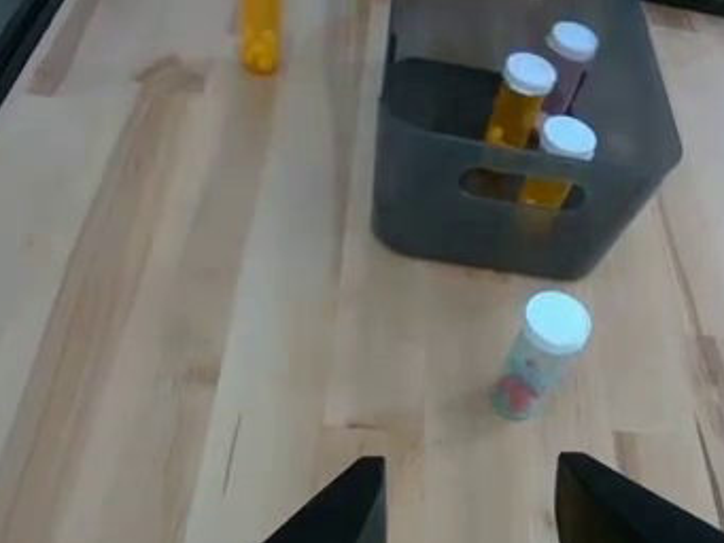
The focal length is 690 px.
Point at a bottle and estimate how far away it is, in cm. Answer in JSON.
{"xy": [567, 141], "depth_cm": 32.2}
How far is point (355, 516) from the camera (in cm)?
8.0
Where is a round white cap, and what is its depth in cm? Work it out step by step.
Position in the image: (555, 312)
Edges: (525, 323), (591, 323)
Span in the image = 591 - 525 = 66 px
Actual span ≈ 2.6 cm
Depth = focal length × actual span / span in the image = 690 × 2.6 / 66 = 27.2 cm
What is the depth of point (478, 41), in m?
0.45
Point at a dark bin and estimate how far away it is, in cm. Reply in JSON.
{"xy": [455, 39], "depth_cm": 44.3}
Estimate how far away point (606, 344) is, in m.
0.34
